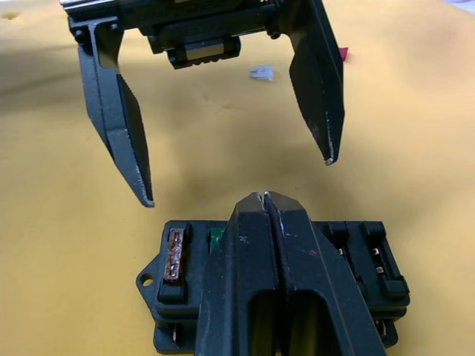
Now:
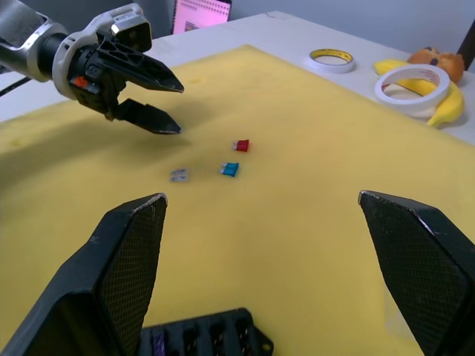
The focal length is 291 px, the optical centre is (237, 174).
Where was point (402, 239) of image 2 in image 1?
on the gripper
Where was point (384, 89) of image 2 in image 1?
out of view
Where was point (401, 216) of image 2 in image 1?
on the gripper
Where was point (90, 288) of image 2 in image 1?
on the gripper
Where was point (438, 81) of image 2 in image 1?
out of view
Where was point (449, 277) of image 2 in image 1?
on the gripper
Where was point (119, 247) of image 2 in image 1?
on the gripper
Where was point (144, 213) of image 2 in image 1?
on the gripper
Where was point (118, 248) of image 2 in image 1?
on the gripper
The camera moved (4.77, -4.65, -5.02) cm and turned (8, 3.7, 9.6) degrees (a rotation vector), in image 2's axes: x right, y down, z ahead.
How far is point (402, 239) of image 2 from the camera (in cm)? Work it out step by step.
In image 1: it moves with the camera, so can't triangulate
Depth by eye ≈ 7.8 cm
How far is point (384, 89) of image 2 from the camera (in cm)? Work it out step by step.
In image 1: out of view, so can't triangulate
Depth by eye ≈ 42.1 cm
